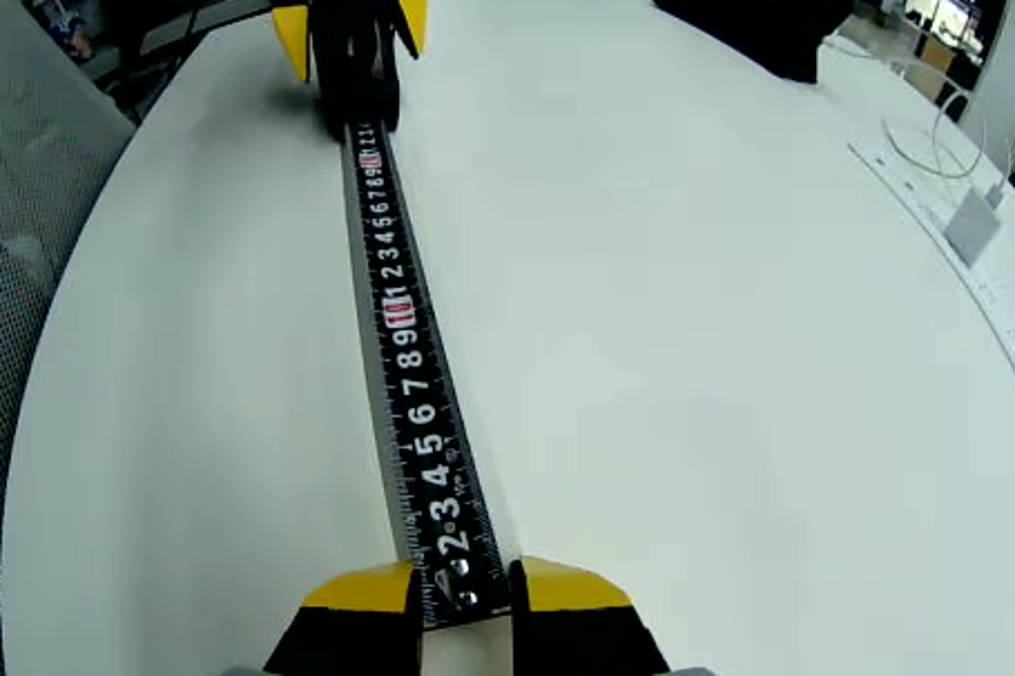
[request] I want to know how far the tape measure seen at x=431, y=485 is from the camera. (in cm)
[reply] Roughly 13.3 centimetres.
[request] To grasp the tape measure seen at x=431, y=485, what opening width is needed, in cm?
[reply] Roughly 2.7 centimetres.
